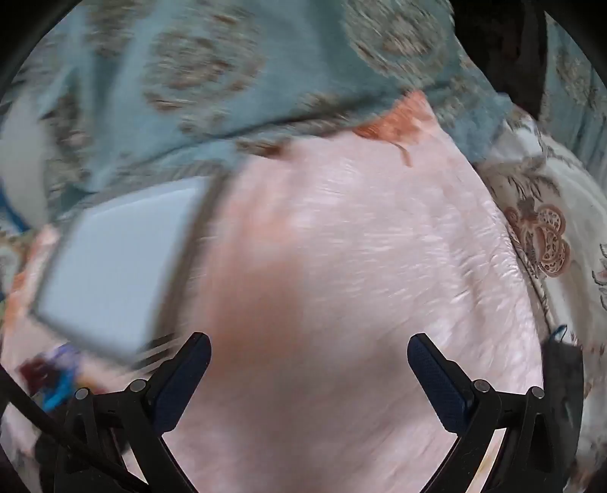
[request] Depth of the spot at pixel (282, 190) minus depth of the spot at pixel (477, 268)?
[reply] The extra depth of the spot at pixel (282, 190) over the spot at pixel (477, 268) is 6.8 cm.
[request] Find the depth of the spot at pixel (388, 310).
[reply] The range from the camera to the spot at pixel (388, 310) is 16.5 cm.
[request] What is the distance between the camera and the spot at pixel (277, 338)?
[reply] The distance between the lens and the spot at pixel (277, 338) is 16.0 cm.
[request] which is nearer, the spot at pixel (348, 393) or the spot at pixel (367, 297)
[reply] Comparing the spot at pixel (348, 393) and the spot at pixel (367, 297), the smaller distance from the camera belongs to the spot at pixel (348, 393).
[request] Estimate depth: the spot at pixel (492, 319).
[reply] Looking through the camera, the spot at pixel (492, 319) is about 13.9 cm away.
[request] Give the 3D distance separating the spot at pixel (277, 338) and the spot at pixel (348, 393).
[reply] The distance separating the spot at pixel (277, 338) and the spot at pixel (348, 393) is roughly 6.2 cm.
